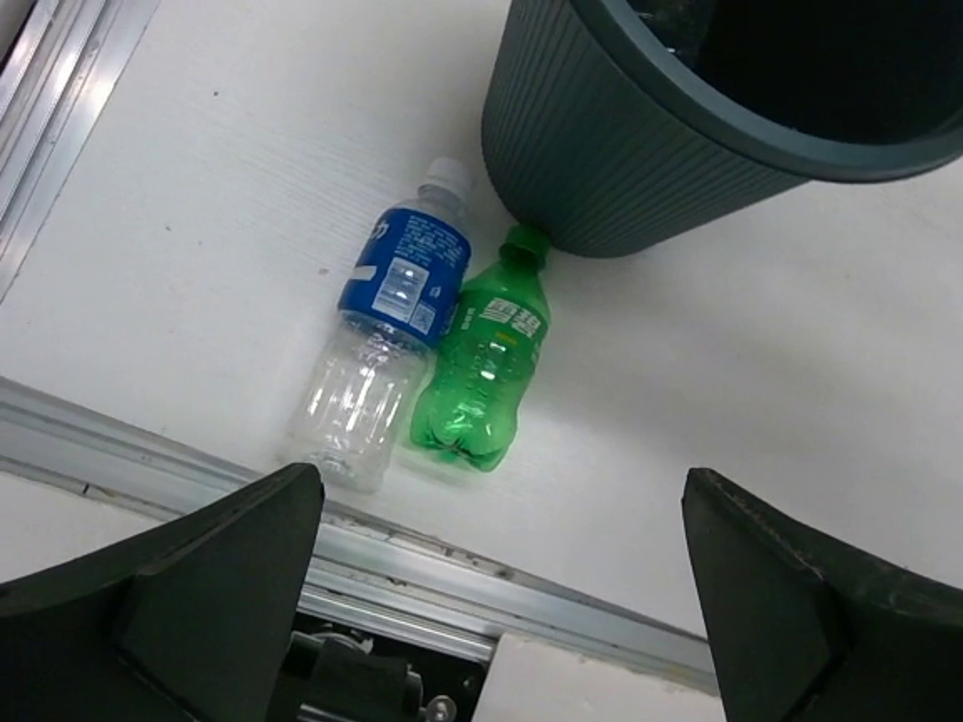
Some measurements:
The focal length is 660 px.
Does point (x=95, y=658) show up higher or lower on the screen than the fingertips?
Lower

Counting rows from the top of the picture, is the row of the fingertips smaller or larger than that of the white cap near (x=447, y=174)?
Larger

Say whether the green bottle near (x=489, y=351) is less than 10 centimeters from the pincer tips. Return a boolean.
False

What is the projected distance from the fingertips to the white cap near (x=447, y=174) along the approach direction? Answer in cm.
About 28.2 centimeters

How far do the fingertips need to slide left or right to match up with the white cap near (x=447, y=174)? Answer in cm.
Left: 4.3 centimeters

